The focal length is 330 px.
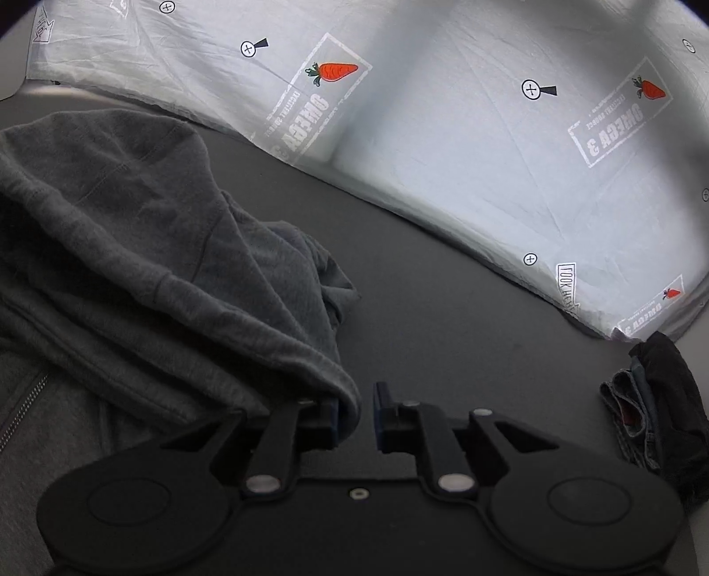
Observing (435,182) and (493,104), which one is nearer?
(493,104)

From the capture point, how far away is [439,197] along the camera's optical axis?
495 millimetres

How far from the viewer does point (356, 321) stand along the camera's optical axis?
0.285 metres

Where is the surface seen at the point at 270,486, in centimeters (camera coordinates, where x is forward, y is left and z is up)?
(5.6, 1.7, -3.4)

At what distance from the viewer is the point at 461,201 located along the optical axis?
1.616ft

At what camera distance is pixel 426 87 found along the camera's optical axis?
1.194 feet

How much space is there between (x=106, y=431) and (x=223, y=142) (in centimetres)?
44.2

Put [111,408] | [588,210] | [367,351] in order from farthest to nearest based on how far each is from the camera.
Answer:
[588,210], [367,351], [111,408]

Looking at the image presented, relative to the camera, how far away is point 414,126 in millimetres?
412

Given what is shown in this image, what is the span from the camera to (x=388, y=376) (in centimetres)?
25.7

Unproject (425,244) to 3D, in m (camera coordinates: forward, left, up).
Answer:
(0.481, -0.095, 0.095)

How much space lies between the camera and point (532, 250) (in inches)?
21.39

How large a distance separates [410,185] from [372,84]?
170 mm

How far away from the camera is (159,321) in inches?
4.27

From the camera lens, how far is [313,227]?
0.363 m

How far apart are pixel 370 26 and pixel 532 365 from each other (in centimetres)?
49.3

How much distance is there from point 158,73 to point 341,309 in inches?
21.29

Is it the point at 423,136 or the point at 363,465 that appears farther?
the point at 423,136

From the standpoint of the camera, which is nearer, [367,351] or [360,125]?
[367,351]

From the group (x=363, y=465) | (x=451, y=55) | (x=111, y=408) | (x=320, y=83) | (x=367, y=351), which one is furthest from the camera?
(x=320, y=83)

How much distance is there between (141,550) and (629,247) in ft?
2.425

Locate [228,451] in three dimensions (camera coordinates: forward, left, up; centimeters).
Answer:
(7.1, 3.2, -3.5)

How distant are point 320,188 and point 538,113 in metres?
0.331
